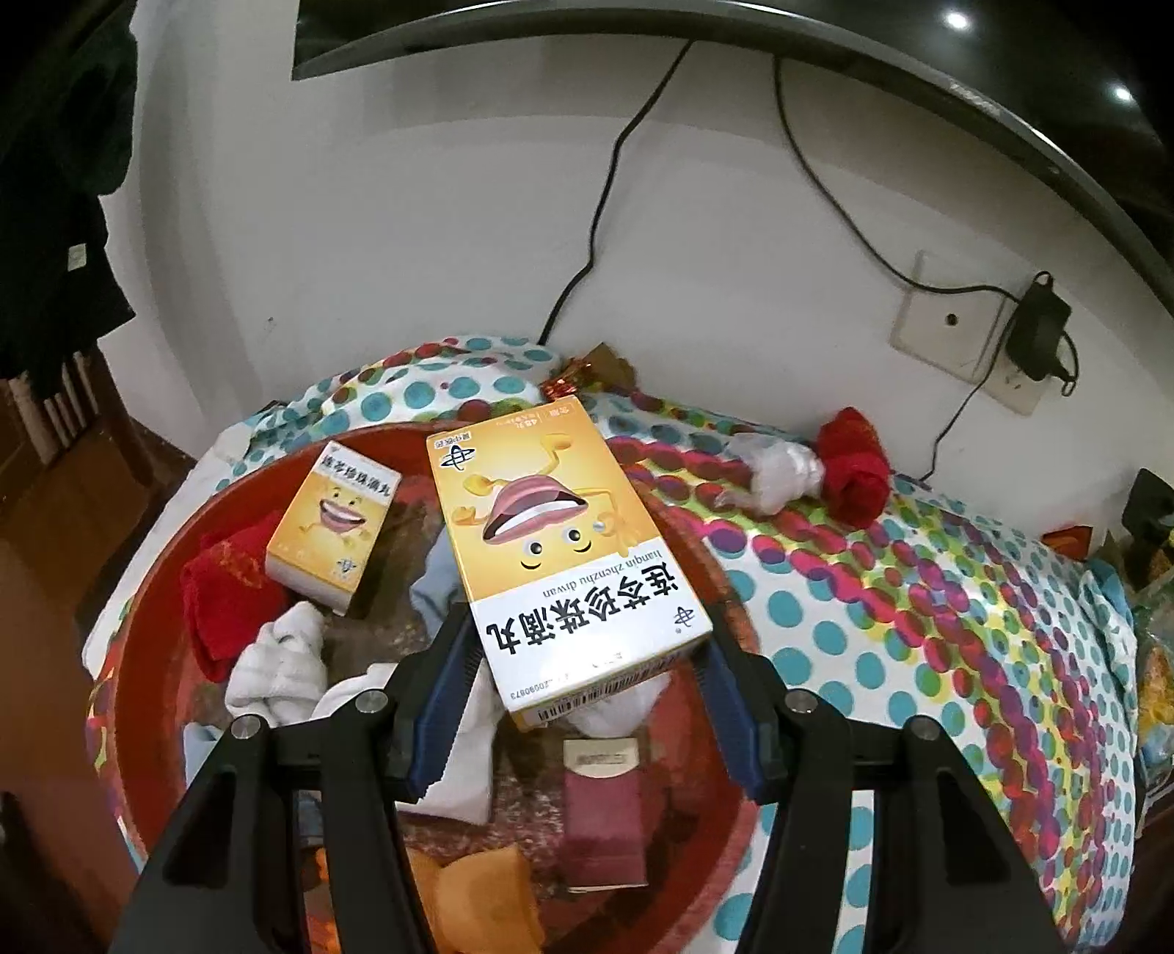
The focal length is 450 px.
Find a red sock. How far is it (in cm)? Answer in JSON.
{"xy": [852, 463], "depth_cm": 27.8}
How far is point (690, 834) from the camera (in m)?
0.145
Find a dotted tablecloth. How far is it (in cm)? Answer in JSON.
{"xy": [881, 661], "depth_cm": 22.0}
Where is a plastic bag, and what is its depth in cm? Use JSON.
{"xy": [771, 470], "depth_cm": 28.3}
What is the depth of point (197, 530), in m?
0.196
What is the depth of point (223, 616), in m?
0.159
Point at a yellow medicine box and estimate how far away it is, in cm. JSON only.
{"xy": [558, 551], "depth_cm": 10.6}
